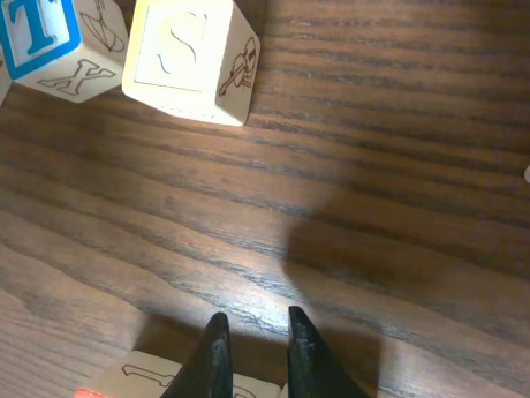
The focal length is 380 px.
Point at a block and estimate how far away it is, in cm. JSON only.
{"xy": [194, 45], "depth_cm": 10.1}
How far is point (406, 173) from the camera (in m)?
0.114
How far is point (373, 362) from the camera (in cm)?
11.7
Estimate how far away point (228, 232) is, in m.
0.131
